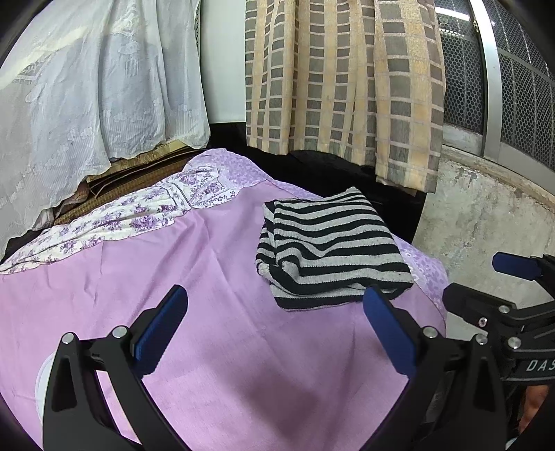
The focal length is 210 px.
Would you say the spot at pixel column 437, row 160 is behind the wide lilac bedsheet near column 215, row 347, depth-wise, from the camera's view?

Yes.

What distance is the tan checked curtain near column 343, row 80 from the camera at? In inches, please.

Approximately 18.4 in.

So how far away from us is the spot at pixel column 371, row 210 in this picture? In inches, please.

Approximately 13.4 in.

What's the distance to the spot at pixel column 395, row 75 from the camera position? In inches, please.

Approximately 10.5 in.

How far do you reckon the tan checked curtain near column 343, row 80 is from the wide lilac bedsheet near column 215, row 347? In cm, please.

Approximately 65.8 cm.

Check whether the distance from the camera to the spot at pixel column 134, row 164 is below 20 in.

No.

